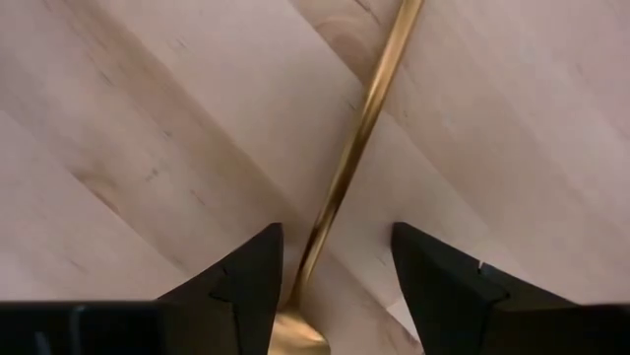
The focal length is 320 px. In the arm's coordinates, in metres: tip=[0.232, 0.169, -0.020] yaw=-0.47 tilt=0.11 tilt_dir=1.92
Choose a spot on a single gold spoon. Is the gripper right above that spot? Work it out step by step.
Single gold spoon: pixel (364, 118)
Going straight down, the gripper lands at: (342, 233)
Offset right in the image ≈ 0.006 m
Offset up in the image ≈ 0.040 m
Image right, in the arm's axes = (cos(yaw), sin(yaw)) = (cos(-0.47), sin(-0.47)) = (0.892, -0.453)
Image up, in the arm's axes = (-sin(yaw), cos(yaw)) = (0.453, 0.892)
Move = offset right × image right + offset up × image up = 0.006 × (0.892, -0.453) + 0.040 × (0.453, 0.892) = (0.023, 0.033) m
New position = tip + move = (0.232, 0.169) + (0.023, 0.033) = (0.255, 0.202) m
Distance to move = √(0.023² + 0.033²) = 0.040 m
Lined up (within 0.02 m)? 0.040 ≥ 0.02, so no
